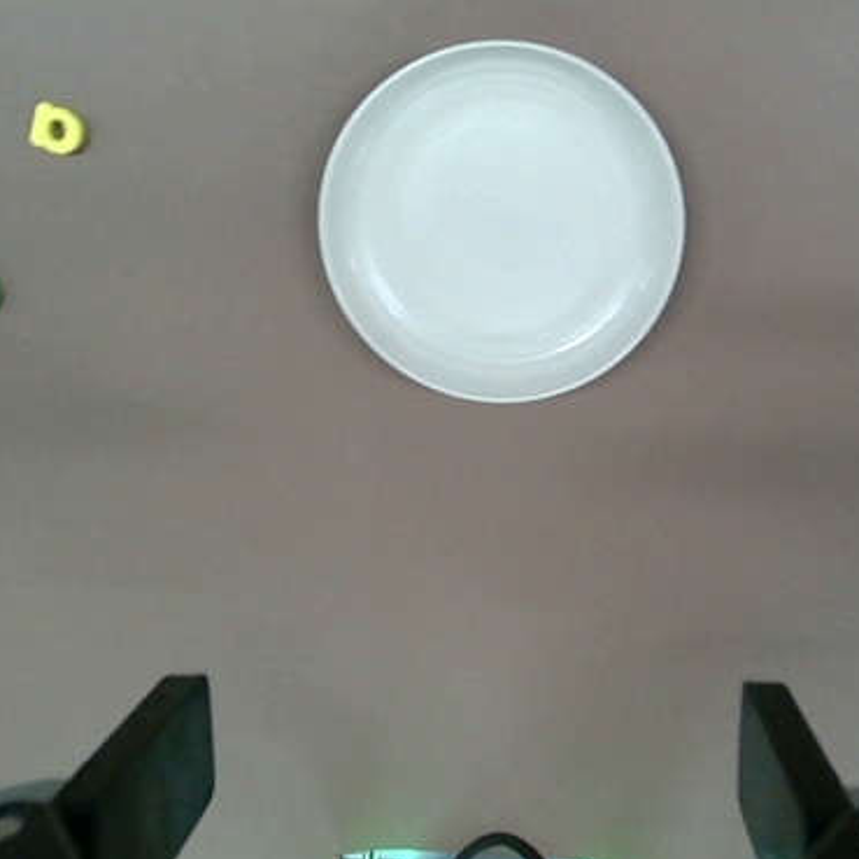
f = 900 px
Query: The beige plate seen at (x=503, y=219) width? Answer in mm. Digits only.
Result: 200
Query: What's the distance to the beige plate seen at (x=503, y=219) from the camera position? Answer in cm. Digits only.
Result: 51.1
